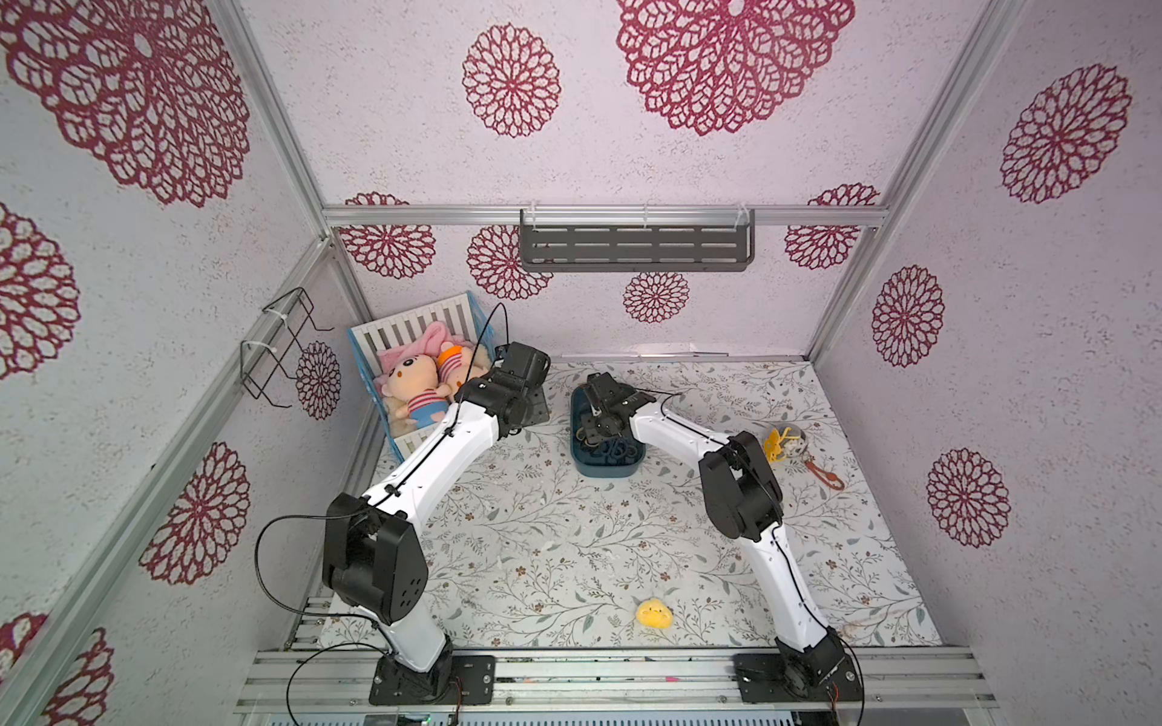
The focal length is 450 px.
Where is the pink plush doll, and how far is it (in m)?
(408, 374), 0.985 m
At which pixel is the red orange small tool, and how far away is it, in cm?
(826, 477), 100.8 cm
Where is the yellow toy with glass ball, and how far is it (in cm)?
(784, 442), 98.9 cm
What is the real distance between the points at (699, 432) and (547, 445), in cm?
47.1
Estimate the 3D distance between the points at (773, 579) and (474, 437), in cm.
46.3
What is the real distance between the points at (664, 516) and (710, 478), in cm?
36.3
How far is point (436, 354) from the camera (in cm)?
108.4
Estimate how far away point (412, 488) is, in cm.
48.4
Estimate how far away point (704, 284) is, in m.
1.14
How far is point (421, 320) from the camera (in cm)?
107.9
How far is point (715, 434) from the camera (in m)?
0.66
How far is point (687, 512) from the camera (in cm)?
95.8
